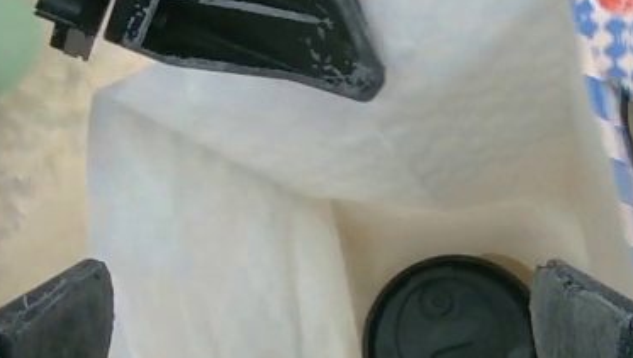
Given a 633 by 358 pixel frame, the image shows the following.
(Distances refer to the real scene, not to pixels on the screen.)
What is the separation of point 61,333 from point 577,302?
0.086 metres

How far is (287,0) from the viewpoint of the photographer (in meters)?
0.206

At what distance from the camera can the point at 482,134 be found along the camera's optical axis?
271mm

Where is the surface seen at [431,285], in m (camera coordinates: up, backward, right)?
(-0.049, -0.339, 0.053)

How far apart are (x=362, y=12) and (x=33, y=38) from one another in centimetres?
47.2

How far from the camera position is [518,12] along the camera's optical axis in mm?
216

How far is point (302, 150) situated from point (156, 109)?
0.062m

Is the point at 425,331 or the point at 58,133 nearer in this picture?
the point at 425,331

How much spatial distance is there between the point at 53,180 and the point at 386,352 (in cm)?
34.4

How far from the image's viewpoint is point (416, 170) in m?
0.297

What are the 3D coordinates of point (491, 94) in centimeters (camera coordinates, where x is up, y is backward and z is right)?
(2.8, -24.8, 5.9)

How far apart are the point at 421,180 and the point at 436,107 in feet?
0.187

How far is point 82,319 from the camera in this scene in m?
0.130

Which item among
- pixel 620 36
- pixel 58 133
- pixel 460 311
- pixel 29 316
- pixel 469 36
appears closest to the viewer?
pixel 29 316

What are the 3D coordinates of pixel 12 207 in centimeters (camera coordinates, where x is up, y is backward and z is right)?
(-2.3, -58.0, -23.8)

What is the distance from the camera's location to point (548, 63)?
0.764 ft

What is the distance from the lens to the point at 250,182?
29.7 centimetres

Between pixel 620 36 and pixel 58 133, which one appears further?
pixel 58 133

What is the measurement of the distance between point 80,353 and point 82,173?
46.4cm

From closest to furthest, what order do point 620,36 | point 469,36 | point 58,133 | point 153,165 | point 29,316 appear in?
point 29,316
point 469,36
point 153,165
point 620,36
point 58,133

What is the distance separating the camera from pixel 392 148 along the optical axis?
28.0 cm

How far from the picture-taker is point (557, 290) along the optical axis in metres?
0.132

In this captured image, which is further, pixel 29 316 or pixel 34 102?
pixel 34 102
